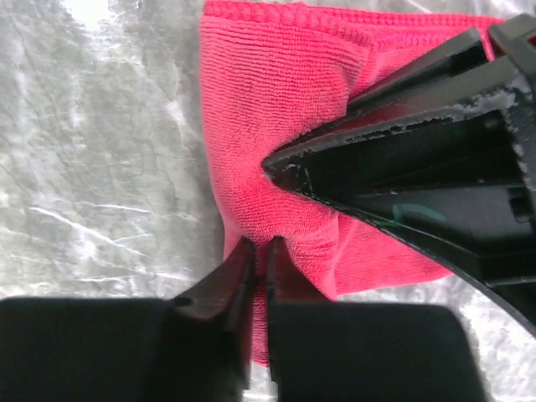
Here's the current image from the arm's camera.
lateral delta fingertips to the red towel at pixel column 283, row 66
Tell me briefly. From here, 0.3in to the right.
